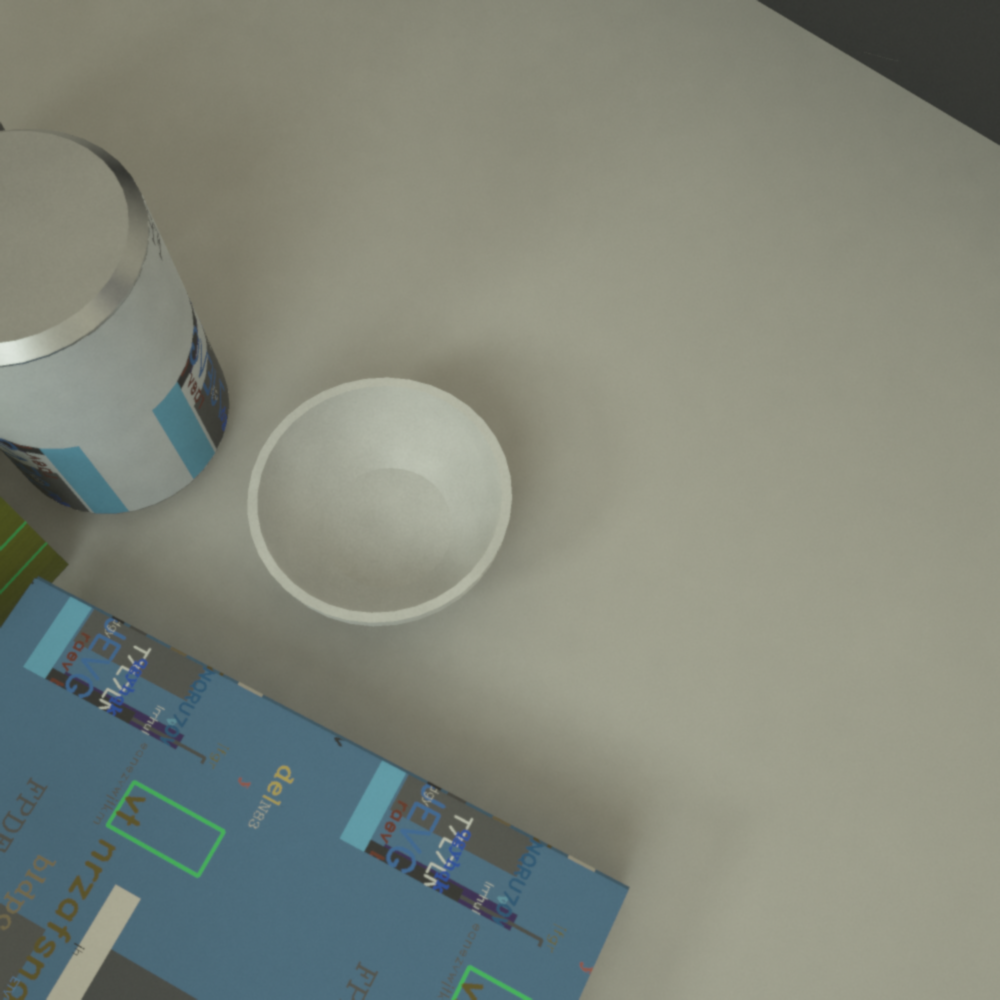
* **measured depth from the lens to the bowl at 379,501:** 0.408 meters.
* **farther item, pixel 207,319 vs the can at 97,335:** Pixel 207,319.
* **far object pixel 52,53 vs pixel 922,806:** Pixel 52,53.
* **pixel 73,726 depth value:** 0.351 meters.
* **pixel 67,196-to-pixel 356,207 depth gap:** 0.130 meters.
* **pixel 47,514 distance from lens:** 0.411 meters.
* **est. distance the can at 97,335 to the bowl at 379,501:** 0.118 meters.
